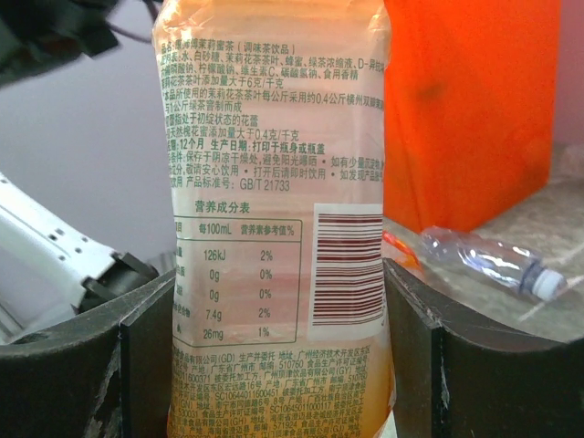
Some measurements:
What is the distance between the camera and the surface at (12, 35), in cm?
28.1 cm
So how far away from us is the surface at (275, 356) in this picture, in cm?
9.0 cm
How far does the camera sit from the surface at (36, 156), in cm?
64.8 cm
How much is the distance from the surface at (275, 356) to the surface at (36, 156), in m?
0.704 m
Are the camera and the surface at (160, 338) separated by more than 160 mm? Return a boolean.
false
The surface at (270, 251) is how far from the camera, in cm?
8.9 cm
